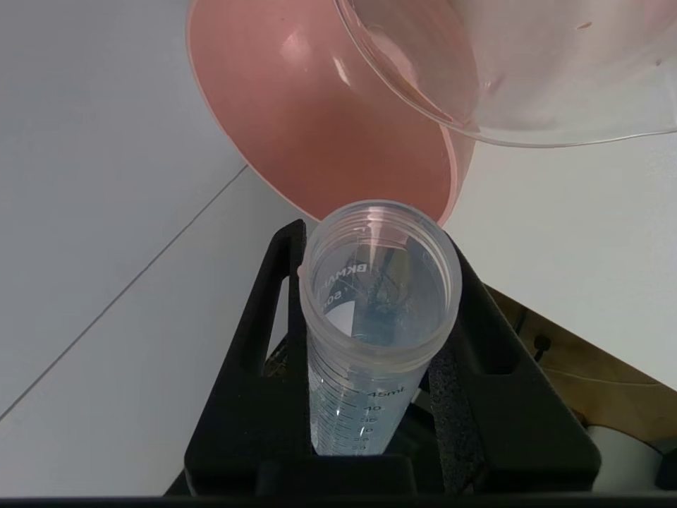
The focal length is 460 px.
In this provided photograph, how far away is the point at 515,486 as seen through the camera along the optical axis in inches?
2.57

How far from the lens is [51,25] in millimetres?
221

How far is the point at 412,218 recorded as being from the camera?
0.329 ft

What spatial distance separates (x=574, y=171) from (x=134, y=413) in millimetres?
472

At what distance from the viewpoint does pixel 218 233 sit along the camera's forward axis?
1.501ft

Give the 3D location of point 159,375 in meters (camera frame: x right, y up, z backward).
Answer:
(-0.196, -0.132, -0.489)

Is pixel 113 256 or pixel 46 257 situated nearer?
pixel 46 257

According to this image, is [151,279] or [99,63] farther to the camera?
[151,279]

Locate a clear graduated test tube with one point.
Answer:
[379, 310]

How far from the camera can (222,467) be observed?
0.06 metres

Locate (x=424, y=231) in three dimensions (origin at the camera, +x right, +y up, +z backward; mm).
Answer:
(19, 5, -100)

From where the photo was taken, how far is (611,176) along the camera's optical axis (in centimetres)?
23.1

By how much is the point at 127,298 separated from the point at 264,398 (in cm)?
35.4

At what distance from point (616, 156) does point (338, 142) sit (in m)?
0.15

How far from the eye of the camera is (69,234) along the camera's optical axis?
0.976 feet

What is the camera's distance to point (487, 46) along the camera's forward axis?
0.21 meters

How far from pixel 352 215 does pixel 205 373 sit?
541mm
